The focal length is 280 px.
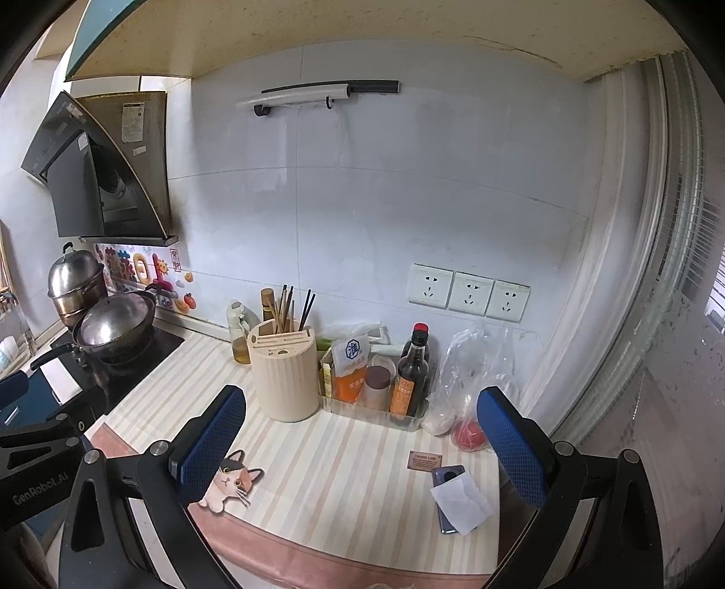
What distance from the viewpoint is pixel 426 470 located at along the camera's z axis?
0.525m

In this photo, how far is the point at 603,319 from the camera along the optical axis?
36.6 centimetres

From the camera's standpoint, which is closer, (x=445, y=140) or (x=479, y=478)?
(x=445, y=140)

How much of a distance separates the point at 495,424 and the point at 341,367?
528 millimetres

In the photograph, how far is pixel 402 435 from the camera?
23.88 inches

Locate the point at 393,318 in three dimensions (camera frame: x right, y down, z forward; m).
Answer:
(0.070, 0.029, 0.663)

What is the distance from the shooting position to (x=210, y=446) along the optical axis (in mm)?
79

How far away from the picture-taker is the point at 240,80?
17.42 inches

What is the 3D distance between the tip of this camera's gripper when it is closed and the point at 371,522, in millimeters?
470

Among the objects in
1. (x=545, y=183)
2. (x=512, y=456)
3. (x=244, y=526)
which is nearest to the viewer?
(x=512, y=456)

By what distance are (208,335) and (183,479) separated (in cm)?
92.9

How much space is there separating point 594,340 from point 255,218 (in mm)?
778

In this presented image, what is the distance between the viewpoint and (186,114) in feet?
1.653

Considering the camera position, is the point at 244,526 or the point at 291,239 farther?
the point at 291,239

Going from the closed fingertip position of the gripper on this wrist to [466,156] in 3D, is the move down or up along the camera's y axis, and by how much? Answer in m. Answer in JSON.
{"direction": "up", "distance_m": 0.317}

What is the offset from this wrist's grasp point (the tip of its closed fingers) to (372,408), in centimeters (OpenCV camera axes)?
(1.9, 20.3, 49.9)

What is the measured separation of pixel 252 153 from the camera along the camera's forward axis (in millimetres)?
537

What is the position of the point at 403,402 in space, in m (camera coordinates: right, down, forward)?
(0.087, 0.210, 0.585)

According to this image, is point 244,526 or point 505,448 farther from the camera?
point 244,526

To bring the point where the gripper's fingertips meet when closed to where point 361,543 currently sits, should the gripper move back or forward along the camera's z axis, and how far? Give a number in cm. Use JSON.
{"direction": "forward", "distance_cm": 24.6}

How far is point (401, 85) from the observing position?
40.4 centimetres

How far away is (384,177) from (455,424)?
54.8 cm

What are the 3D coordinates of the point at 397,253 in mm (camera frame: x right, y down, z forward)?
(71, -111, 582)

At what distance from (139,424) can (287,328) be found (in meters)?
0.496

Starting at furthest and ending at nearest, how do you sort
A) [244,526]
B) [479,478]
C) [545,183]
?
[479,478]
[545,183]
[244,526]

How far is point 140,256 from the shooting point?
2.624 feet

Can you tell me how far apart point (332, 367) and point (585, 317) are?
1.750 ft
